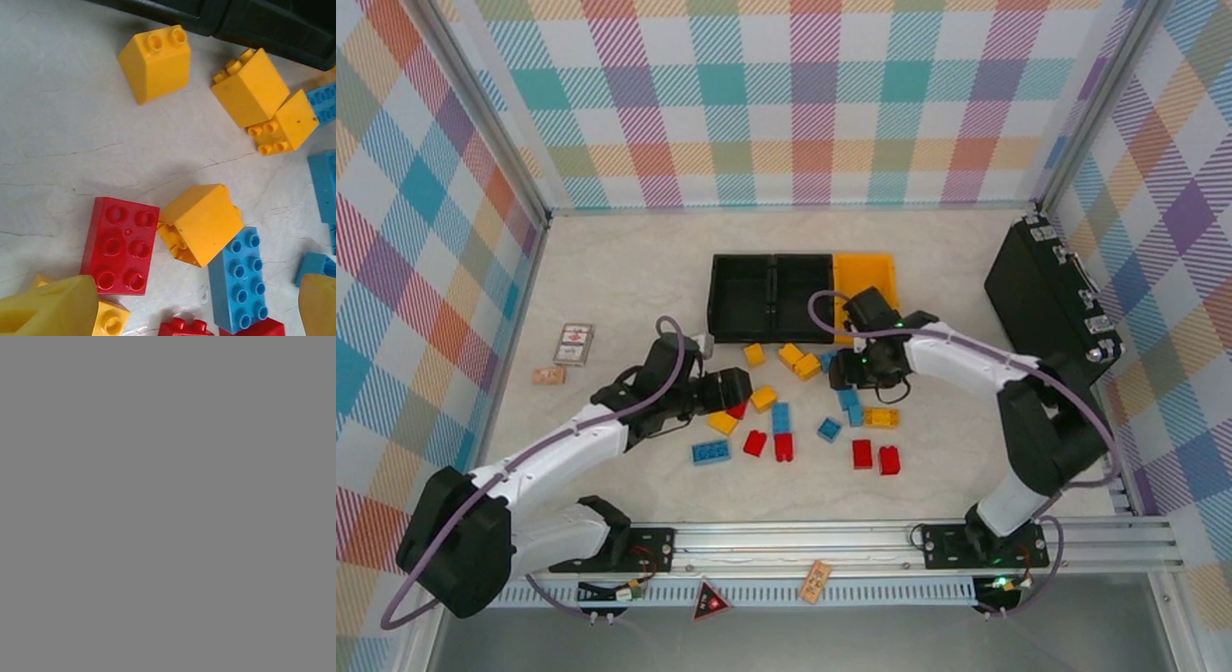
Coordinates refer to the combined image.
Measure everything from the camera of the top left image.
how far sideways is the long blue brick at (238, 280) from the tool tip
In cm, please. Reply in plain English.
Lining my fingers up with the long blue brick at (238, 280) takes a sideways move of 2.8 centimeters right.
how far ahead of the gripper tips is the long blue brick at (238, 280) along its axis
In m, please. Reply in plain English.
Along the gripper's pointing direction, the long blue brick at (238, 280) lies ahead of the fingertips by 0.074 meters.
